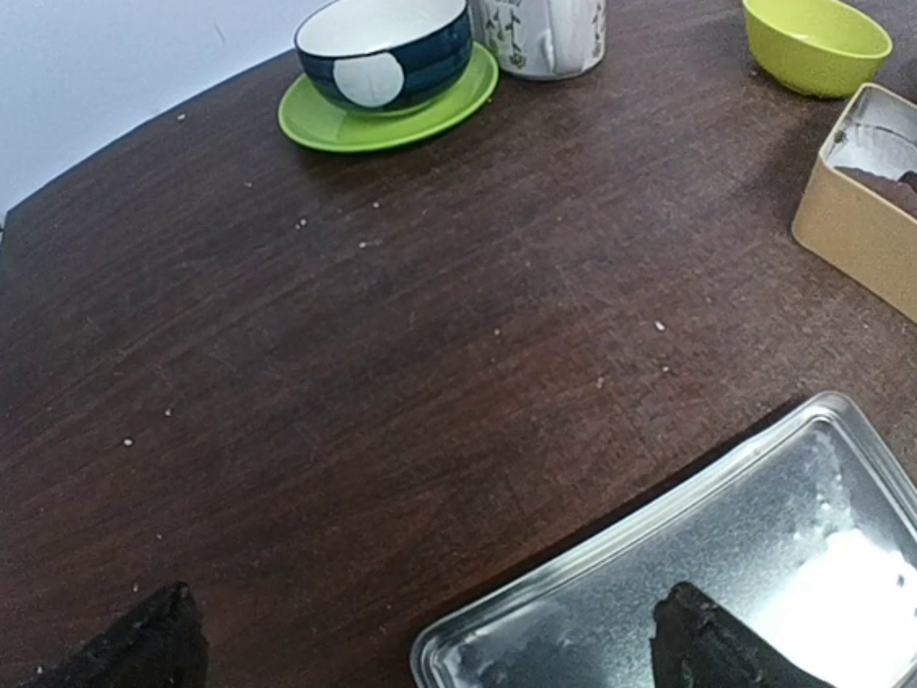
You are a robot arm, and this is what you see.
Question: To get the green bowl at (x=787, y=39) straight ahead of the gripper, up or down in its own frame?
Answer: The gripper should go up.

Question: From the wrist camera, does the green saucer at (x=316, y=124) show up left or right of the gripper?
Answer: It's left for the green saucer at (x=316, y=124).

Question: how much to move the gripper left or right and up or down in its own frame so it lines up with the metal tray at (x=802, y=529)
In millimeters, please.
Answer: It's 137 millimeters to the right and 43 millimeters down in the gripper's frame.

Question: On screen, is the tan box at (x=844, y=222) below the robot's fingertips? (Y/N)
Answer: N.

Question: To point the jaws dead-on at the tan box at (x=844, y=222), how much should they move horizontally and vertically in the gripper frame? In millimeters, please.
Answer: The in-plane displacement from the gripper axis to the tan box at (x=844, y=222) amounts to 191 millimeters to the right and 53 millimeters up.

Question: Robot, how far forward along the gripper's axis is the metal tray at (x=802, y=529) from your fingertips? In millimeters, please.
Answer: Around 55 millimeters forward.

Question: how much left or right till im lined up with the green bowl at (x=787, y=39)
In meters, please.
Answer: 0.225 meters to the right, approximately.

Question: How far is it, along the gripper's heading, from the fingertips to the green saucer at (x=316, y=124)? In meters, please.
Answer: Looks like 0.297 meters.

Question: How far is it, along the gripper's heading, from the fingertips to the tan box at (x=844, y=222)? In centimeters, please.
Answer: Still 14.1 centimeters.

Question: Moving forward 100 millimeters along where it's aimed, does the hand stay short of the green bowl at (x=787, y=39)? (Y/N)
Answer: Y

